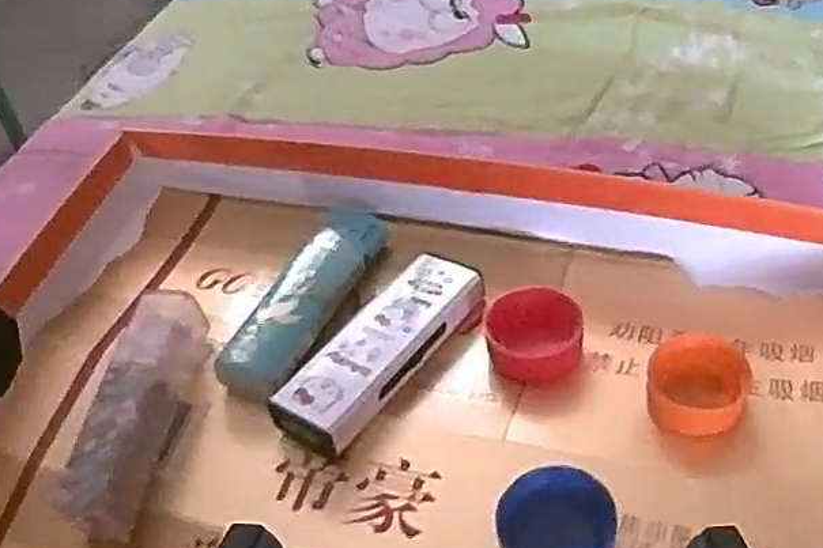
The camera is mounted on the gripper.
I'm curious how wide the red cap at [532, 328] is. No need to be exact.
3 centimeters.
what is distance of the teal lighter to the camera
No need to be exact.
26 centimeters.
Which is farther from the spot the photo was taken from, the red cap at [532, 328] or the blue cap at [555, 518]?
The red cap.
